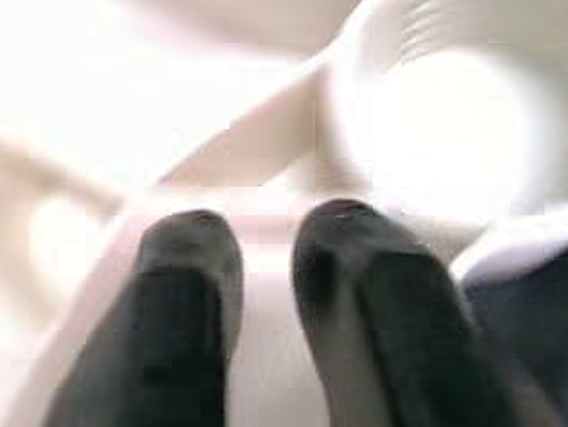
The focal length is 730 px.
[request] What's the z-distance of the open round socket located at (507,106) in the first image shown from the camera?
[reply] approx. 142 millimeters
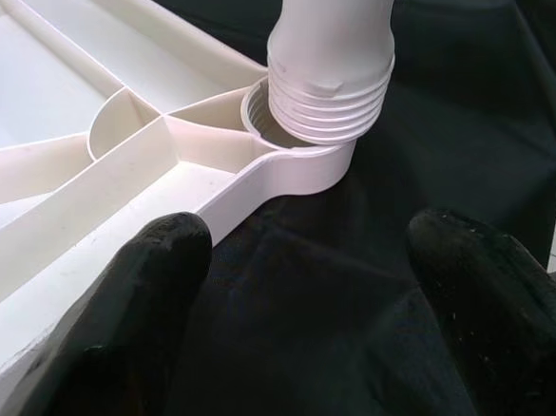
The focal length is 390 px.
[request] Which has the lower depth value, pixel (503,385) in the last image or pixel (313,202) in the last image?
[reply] pixel (503,385) in the last image
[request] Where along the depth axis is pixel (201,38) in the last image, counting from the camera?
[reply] approx. 228 millimeters
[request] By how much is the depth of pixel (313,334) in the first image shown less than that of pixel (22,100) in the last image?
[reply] 127 millimeters
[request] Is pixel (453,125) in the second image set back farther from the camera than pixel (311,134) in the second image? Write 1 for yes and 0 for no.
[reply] 1
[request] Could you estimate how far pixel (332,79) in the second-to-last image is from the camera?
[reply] approx. 132 millimeters
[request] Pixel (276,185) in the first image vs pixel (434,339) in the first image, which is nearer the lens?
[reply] pixel (434,339) in the first image
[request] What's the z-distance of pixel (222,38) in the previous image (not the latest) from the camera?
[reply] approx. 145 millimeters
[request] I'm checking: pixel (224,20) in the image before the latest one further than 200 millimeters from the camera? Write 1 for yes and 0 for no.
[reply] 0
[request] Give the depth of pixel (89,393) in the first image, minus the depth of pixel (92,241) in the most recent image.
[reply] -114 millimeters
